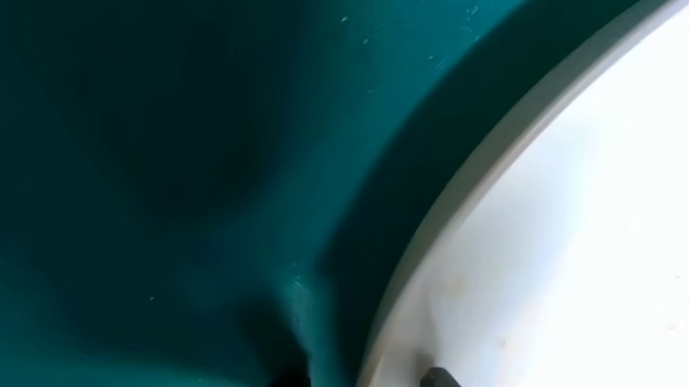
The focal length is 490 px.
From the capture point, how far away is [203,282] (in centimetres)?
8.4

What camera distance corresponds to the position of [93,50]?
0.221 feet

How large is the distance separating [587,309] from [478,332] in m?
0.025

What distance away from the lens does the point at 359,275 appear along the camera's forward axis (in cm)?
8.7

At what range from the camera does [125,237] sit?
3.11 inches

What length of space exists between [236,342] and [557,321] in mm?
64

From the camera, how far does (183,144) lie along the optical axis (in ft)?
0.244

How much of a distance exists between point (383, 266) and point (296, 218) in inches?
0.72

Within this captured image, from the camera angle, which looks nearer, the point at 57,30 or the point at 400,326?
the point at 57,30

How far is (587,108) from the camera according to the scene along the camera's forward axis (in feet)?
0.258

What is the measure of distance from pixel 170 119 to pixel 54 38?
0.017 meters

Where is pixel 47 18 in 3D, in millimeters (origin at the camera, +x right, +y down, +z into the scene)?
(-38, -23, 65)

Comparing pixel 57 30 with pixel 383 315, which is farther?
pixel 383 315

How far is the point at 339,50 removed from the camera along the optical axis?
72 millimetres

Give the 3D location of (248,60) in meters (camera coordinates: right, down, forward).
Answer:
(-0.014, -0.019, 0.071)

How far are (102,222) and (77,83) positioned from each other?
0.85 inches

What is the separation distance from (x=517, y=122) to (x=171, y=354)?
74 mm

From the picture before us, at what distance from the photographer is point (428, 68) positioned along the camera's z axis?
0.246 feet

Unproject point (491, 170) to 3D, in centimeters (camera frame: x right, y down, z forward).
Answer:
(2.4, -0.4, 8.0)

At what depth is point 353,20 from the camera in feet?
0.233
